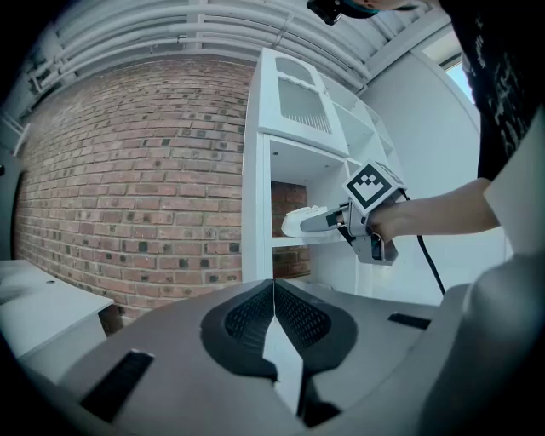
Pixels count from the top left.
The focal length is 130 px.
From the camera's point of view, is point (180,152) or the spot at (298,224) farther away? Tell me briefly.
Point (180,152), I'd say.

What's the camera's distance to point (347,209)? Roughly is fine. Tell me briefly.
Estimated at 198 mm.

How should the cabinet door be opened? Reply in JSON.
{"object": "cabinet door", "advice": ["grip the edge or handle gently", "swing it slowly", "keep the other arm clear"]}

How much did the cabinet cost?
Can't tell from the photo.

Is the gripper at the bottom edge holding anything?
No, the black-fingered gripper at the bottom edge doesn't appear to be holding anything.

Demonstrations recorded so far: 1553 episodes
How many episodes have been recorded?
So far, 1553 episodes have been recorded.

